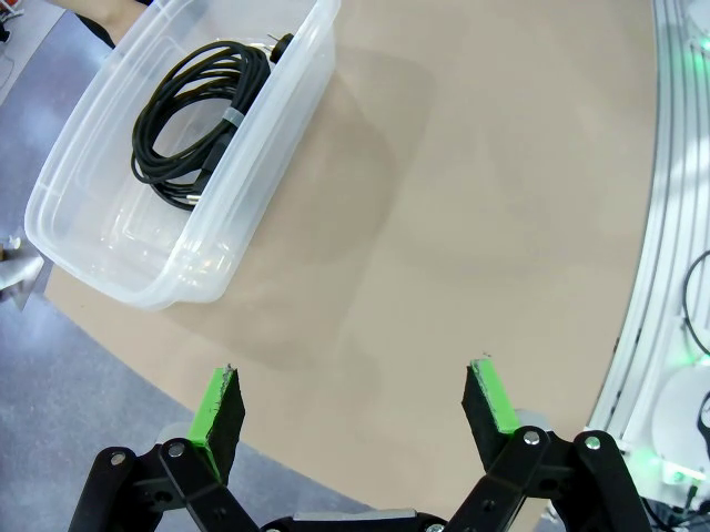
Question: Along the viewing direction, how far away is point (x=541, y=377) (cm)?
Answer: 30.5 centimeters

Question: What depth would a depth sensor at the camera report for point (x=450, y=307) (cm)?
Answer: 33.0 centimeters

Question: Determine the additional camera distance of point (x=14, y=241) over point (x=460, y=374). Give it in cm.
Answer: 126.1 centimeters

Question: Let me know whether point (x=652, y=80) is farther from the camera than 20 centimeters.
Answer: yep

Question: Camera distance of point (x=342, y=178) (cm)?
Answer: 36.8 centimeters

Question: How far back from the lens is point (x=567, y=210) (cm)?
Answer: 33.2 centimeters

